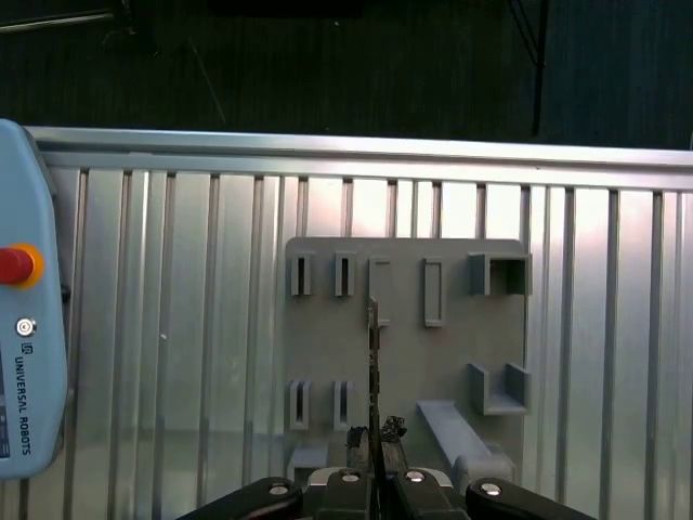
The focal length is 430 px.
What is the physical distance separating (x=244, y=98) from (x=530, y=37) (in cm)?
76.5

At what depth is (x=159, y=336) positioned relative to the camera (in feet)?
1.23

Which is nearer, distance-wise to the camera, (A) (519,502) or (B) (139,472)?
(A) (519,502)

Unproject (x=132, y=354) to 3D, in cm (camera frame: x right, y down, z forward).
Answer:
(-18.7, 7.8, 37.6)

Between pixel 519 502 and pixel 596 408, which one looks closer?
pixel 519 502

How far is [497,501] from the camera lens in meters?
0.10

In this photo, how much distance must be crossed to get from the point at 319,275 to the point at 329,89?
3.083 feet

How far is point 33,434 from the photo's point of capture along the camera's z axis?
0.34 metres

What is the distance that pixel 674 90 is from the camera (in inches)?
46.76

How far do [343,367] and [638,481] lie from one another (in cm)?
27.7

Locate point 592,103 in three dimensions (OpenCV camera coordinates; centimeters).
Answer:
(68.8, -45.1, 118.0)

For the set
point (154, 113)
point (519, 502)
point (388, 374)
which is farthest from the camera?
point (154, 113)

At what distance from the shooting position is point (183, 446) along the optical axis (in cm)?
37.5

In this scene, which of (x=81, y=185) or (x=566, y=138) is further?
(x=566, y=138)

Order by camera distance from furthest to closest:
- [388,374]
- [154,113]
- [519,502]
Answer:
[154,113] → [388,374] → [519,502]

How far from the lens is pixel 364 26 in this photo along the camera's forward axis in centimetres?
118.1

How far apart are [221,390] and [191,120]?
38.91 inches

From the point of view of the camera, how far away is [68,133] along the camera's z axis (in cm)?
37.8

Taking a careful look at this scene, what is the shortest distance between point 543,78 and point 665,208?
2.785 feet

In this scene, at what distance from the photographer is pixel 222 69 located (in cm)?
117.0

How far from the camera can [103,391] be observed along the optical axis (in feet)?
1.23

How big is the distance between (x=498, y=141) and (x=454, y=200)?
897 millimetres

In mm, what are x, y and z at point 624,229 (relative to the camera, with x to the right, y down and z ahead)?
(248, -32, 377)
